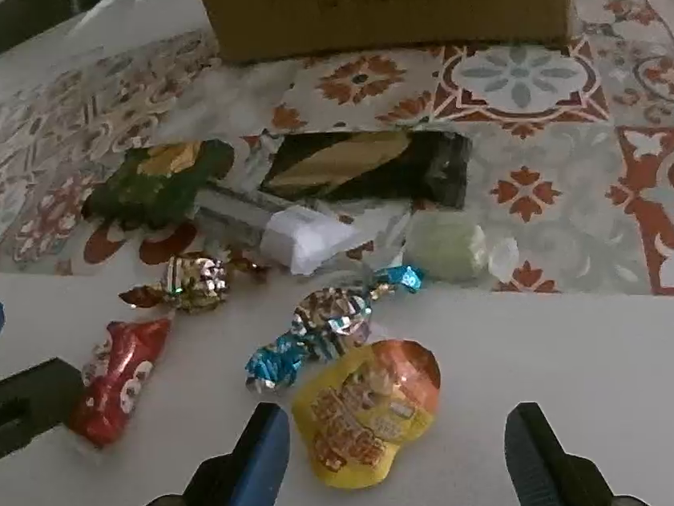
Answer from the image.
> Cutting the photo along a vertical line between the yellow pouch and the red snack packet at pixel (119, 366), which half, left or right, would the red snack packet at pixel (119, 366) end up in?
Left
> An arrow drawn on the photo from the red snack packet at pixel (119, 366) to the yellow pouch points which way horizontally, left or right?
Right
